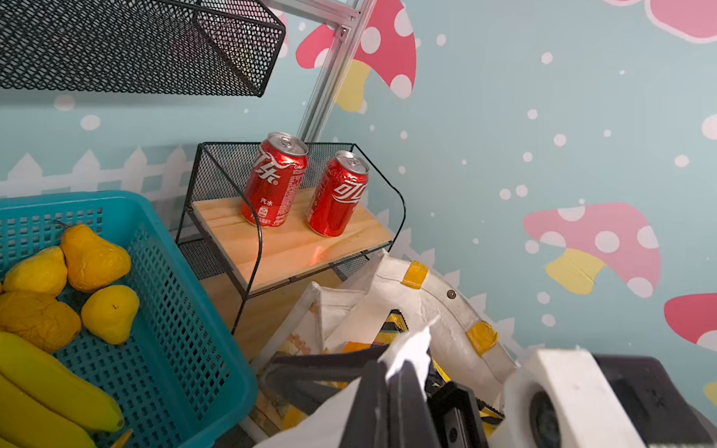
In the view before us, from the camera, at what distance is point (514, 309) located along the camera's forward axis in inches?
24.68

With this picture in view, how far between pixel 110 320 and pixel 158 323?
0.173 ft

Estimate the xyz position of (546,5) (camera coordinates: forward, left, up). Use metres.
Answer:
(0.485, -0.288, 0.312)

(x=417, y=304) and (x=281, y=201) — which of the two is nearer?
(x=281, y=201)

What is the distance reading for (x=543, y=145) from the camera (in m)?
0.535

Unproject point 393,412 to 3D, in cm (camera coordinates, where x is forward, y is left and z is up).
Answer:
(8.2, -0.8, -3.8)

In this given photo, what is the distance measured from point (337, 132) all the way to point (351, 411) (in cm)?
72.2

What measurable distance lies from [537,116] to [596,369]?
0.517 metres

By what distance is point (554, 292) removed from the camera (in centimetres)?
58.1

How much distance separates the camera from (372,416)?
3.04 inches

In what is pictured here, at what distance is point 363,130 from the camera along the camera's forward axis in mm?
726

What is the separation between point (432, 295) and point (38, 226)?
1.712 ft

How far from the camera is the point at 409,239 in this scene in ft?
2.365

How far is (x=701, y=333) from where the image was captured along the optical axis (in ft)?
1.571

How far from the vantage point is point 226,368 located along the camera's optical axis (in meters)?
0.430

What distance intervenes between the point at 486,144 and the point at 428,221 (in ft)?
0.584

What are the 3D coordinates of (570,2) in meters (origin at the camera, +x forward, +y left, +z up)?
(0.468, -0.314, 0.306)

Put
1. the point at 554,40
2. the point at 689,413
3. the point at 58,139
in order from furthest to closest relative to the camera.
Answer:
1. the point at 554,40
2. the point at 58,139
3. the point at 689,413

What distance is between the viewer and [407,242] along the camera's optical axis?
0.724 metres

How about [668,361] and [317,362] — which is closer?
[317,362]

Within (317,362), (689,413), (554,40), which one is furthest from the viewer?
(554,40)

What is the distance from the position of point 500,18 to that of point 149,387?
69.0 centimetres

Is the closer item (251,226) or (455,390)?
(455,390)
